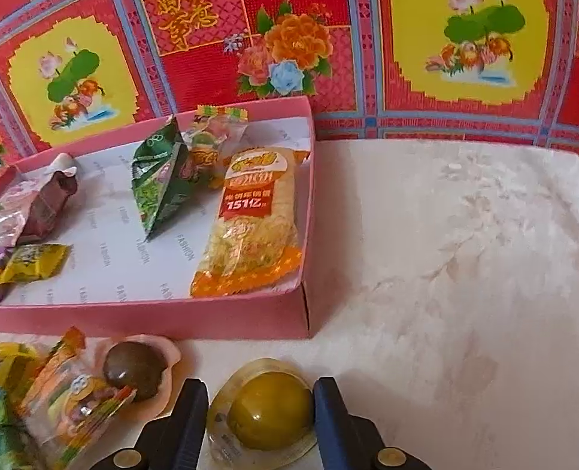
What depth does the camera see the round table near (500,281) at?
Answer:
14.5 centimetres
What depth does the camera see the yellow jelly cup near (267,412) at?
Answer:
9.9 centimetres
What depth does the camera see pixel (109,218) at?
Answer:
22.0 centimetres
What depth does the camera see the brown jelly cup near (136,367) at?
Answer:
12.4 centimetres
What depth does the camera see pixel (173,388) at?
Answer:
12.9 centimetres
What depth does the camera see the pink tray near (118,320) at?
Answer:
13.5 centimetres
